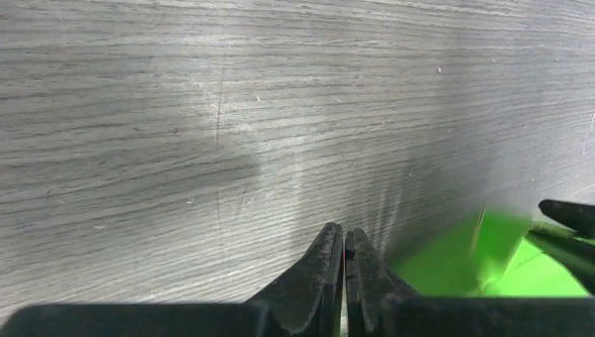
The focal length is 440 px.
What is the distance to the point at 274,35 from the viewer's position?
0.152m

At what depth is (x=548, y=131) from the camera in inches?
11.19

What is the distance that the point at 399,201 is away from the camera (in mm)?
219

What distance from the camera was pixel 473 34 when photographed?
20.8 cm

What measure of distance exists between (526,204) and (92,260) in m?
0.281

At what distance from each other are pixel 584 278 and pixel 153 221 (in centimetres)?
19.8

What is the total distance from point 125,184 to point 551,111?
266 millimetres

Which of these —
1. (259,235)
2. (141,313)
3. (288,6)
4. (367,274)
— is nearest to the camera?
(141,313)

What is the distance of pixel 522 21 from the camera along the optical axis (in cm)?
22.7

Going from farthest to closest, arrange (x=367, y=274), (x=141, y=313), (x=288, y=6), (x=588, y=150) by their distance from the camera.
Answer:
(x=588, y=150) → (x=288, y=6) → (x=367, y=274) → (x=141, y=313)

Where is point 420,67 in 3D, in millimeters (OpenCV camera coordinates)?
(56, -46, 195)

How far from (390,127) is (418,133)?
0.78 inches

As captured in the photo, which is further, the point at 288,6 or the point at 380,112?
the point at 380,112

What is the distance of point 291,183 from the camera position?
0.580 ft

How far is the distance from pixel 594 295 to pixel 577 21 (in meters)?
0.172

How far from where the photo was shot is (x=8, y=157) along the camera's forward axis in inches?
4.83

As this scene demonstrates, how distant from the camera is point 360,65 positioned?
17.6 centimetres

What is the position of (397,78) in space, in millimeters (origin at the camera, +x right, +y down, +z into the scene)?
(45, -40, 189)

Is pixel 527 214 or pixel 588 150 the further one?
pixel 588 150

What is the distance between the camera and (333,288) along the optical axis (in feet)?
0.308

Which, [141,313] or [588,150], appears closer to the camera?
[141,313]

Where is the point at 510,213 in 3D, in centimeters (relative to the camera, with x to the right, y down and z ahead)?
(15.2, 3.2, 29.4)

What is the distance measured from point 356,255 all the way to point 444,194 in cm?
14.9
